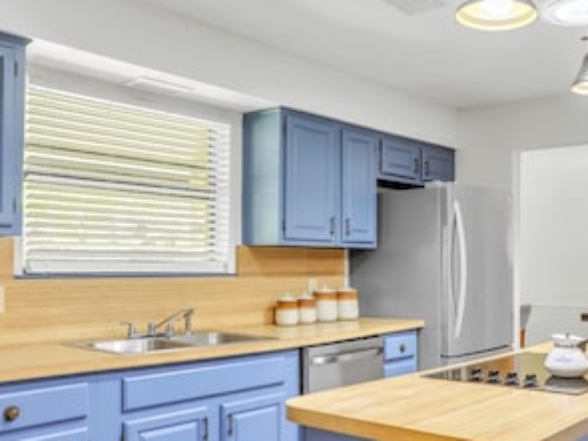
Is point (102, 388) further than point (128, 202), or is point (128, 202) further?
point (128, 202)

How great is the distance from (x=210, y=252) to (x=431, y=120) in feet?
6.27

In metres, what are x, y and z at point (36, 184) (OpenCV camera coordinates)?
(-1.12, -0.15, 3.26)

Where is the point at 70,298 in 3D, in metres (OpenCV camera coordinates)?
(-0.99, 0.36, 3.26)

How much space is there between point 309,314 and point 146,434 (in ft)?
5.11

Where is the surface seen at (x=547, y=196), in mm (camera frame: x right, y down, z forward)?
(2998, -293, 7638)

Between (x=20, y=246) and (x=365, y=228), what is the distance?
77.3 inches

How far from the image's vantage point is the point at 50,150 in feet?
10.8

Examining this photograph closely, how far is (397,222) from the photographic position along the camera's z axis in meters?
4.38

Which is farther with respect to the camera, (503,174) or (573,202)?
(573,202)

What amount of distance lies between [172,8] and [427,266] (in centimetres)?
206

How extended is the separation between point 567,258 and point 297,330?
16.0ft

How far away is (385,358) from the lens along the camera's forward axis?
3.75 meters

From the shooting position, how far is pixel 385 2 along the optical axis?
306 cm

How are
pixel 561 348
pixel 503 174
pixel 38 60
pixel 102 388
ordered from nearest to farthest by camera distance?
pixel 561 348 < pixel 102 388 < pixel 38 60 < pixel 503 174

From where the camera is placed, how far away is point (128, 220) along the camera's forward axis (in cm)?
355

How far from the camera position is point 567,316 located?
24.0 feet

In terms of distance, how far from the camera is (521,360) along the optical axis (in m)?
2.45

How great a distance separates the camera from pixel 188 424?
2816 mm

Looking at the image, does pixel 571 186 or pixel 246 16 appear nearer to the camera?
pixel 246 16

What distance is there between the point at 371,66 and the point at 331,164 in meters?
0.62

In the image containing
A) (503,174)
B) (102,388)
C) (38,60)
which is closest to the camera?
(102,388)

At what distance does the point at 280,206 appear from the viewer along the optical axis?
3769mm
